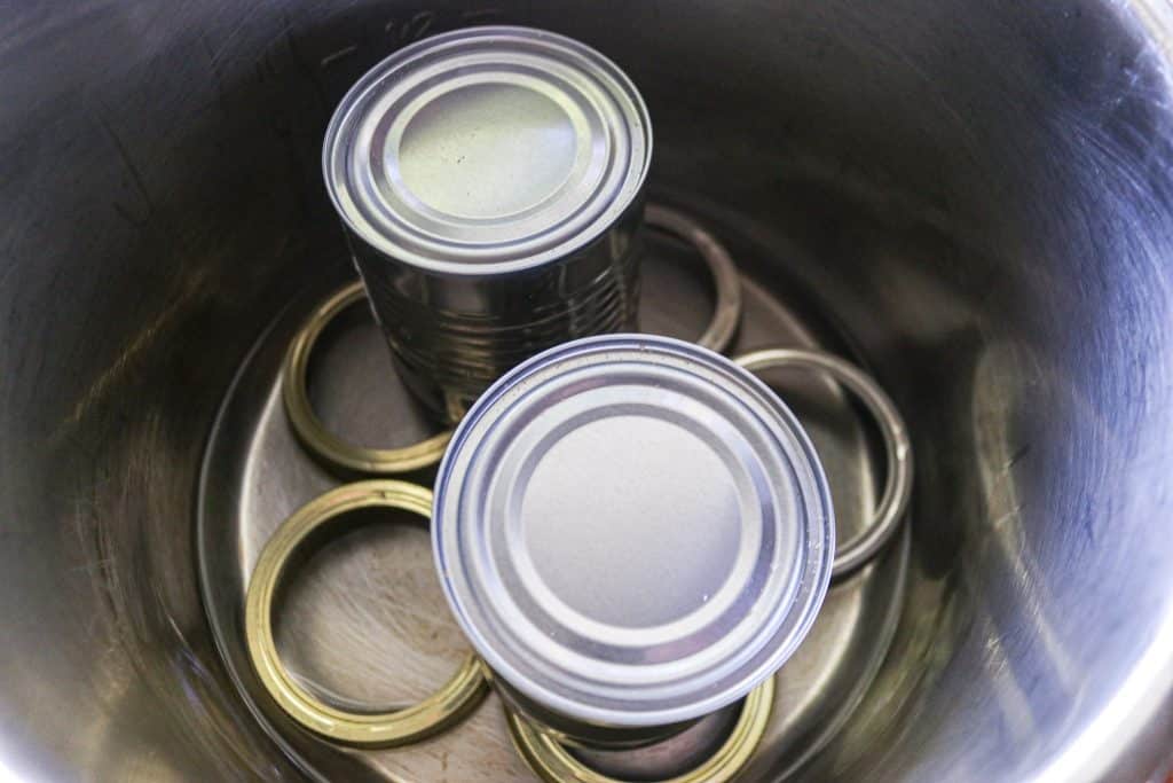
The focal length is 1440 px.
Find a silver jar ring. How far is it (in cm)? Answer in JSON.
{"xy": [890, 441], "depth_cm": 40.8}
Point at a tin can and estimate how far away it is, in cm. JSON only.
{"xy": [632, 535], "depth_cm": 30.6}
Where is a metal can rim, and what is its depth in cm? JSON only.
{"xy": [686, 683], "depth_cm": 29.6}
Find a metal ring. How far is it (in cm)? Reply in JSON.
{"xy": [296, 693], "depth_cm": 36.7}
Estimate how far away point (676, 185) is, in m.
0.453
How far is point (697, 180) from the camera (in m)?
0.447
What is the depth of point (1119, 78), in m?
0.328
